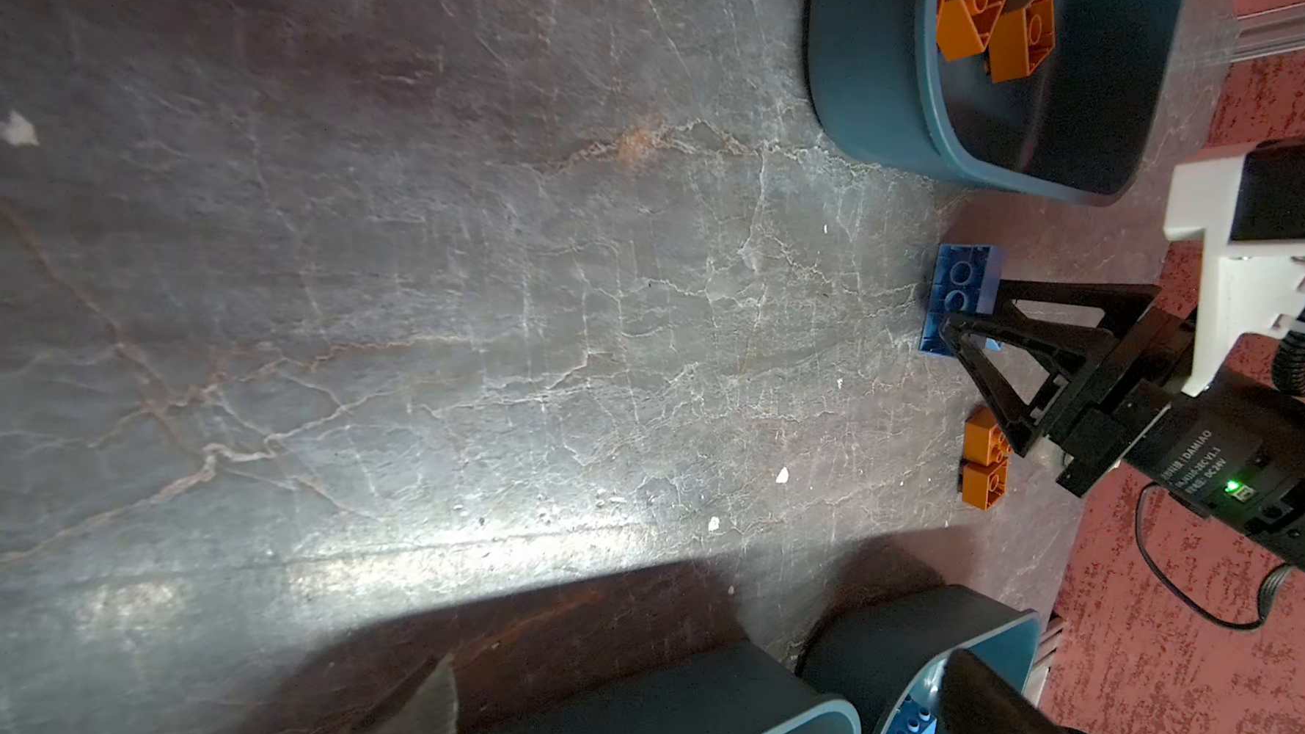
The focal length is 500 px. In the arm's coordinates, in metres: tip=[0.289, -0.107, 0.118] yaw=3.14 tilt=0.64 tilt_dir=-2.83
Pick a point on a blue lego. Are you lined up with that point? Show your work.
Blue lego: pixel (912, 727)
Where the gripper would land if lowered vertically: (516, 476)
Offset right in the image ≈ 0.275 m
Offset up in the image ≈ -0.267 m
Image right, in the arm's axes = (cos(yaw), sin(yaw)) = (cos(3.14), sin(3.14)) = (-1.000, 0.002)
Image up, in the arm's axes = (-sin(yaw), cos(yaw)) = (-0.002, -1.000)
Move = offset right × image right + offset up × image up = 0.275 × (-1.000, 0.002) + (-0.267) × (-0.002, -1.000) = (-0.274, 0.268) m
Goal = tip + move = (0.289, -0.107) + (-0.274, 0.268) = (0.015, 0.161) m
Distance to move = √((-0.274)² + 0.268²) = 0.383 m
Lined up (within 0.02 m)? 0.383 ≥ 0.02, so no
